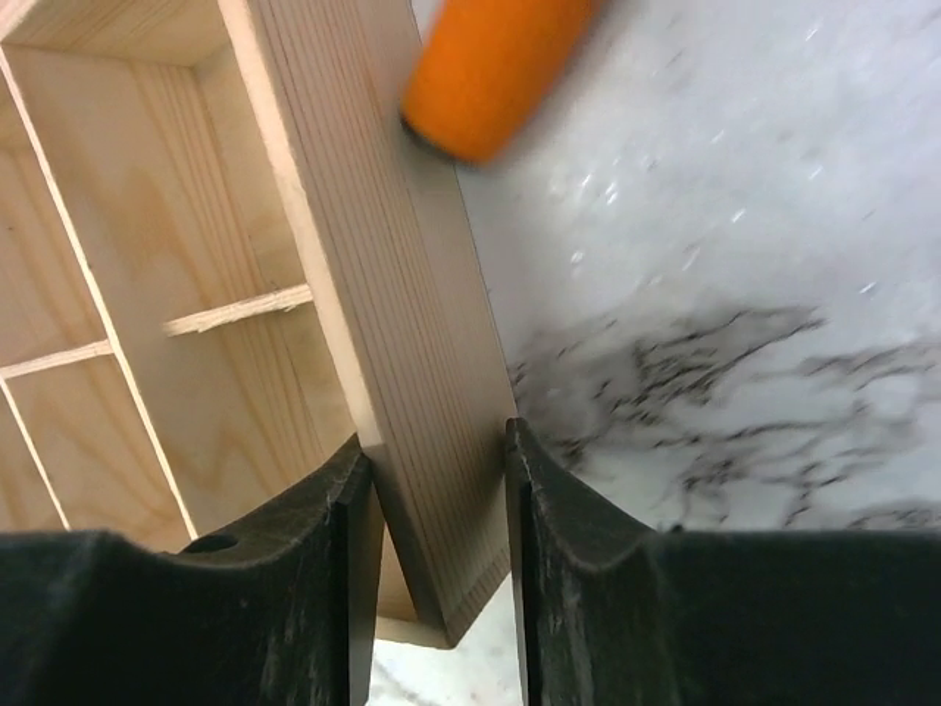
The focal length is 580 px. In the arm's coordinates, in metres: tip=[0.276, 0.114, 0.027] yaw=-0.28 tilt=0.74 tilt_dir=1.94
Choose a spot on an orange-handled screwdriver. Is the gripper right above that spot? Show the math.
Orange-handled screwdriver: at (494, 55)
Where the gripper would land: (483, 410)
Error right in the image ≈ 0.014 m
Error up in the image ≈ 0.086 m
Image right, in the arm's axes = (cos(yaw), sin(yaw)) = (cos(-0.28), sin(-0.28)) = (0.961, -0.276)
Image up, in the arm's axes = (-sin(yaw), cos(yaw)) = (0.276, 0.961)
Move = error right * image right + error up * image up = 0.014 * (0.961, -0.276) + 0.086 * (0.276, 0.961) = (0.037, 0.079) m
New position = tip + move = (0.276, 0.114) + (0.037, 0.079) = (0.313, 0.193) m
Length of the move = sqrt(0.037^2 + 0.079^2) = 0.087 m
Lined up (within 0.02 m)? 0.087 >= 0.02, so no
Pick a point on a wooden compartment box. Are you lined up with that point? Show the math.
Wooden compartment box: at (246, 268)
Where the gripper would land: (483, 410)
Error right in the image ≈ -0.077 m
Error up in the image ≈ 0.037 m
Image right, in the arm's axes = (cos(yaw), sin(yaw)) = (cos(-0.28), sin(-0.28)) = (0.961, -0.276)
Image up, in the arm's axes = (-sin(yaw), cos(yaw)) = (0.276, 0.961)
Move = error right * image right + error up * image up = -0.077 * (0.961, -0.276) + 0.037 * (0.276, 0.961) = (-0.064, 0.057) m
New position = tip + move = (0.276, 0.114) + (-0.064, 0.057) = (0.212, 0.171) m
Length of the move = sqrt((-0.064)^2 + 0.057^2) = 0.086 m
Lined up (within 0.02 m)? 0.086 >= 0.02, so no
